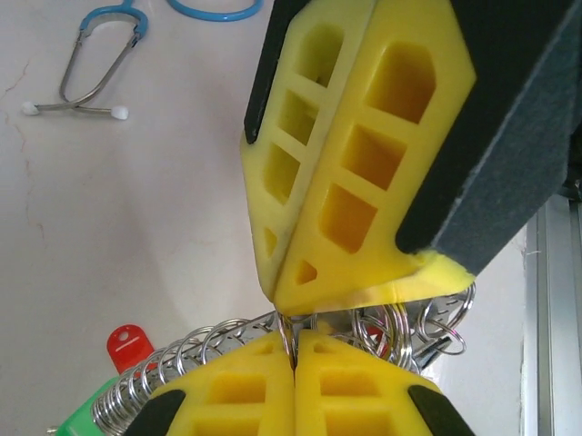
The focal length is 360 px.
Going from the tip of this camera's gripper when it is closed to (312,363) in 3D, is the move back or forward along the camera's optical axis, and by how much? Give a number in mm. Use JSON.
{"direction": "back", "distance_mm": 20}

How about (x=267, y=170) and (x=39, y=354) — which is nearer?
(x=267, y=170)

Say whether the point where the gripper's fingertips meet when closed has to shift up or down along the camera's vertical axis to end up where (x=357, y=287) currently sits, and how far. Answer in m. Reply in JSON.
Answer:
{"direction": "up", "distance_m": 0.023}

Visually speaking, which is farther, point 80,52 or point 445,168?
point 80,52

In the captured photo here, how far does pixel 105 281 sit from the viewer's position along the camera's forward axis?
0.238m

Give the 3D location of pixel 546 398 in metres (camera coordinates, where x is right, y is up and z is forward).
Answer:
(0.165, -0.117, 0.229)

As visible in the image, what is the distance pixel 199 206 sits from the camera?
0.912 ft

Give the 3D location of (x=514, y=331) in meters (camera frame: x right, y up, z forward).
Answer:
(0.158, -0.081, 0.251)

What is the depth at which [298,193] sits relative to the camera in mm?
68

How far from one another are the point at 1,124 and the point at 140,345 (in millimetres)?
235

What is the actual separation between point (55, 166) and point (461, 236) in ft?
1.041

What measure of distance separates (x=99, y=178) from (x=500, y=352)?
32.2cm

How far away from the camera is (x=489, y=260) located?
0.234 feet

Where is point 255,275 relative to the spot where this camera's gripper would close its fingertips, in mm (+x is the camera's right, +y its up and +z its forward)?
(-27, -6, 159)

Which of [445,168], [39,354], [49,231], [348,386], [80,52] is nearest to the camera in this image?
[445,168]

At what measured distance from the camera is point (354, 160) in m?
0.061

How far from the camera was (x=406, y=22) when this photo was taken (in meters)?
0.050

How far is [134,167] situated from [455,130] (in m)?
0.289

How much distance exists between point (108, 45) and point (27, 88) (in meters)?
0.092

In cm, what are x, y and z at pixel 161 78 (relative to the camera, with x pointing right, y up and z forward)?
(-12.9, 13.8, 35.3)

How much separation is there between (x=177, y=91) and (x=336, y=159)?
328 millimetres

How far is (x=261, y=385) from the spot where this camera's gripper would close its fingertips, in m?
0.023

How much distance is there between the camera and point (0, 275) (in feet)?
0.764

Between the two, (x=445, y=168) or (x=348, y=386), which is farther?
(x=348, y=386)

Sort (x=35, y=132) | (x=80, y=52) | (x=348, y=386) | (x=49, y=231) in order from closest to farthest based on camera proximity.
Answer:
1. (x=348, y=386)
2. (x=49, y=231)
3. (x=35, y=132)
4. (x=80, y=52)

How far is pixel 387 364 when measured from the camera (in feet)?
0.236

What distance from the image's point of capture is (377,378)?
0.224 ft
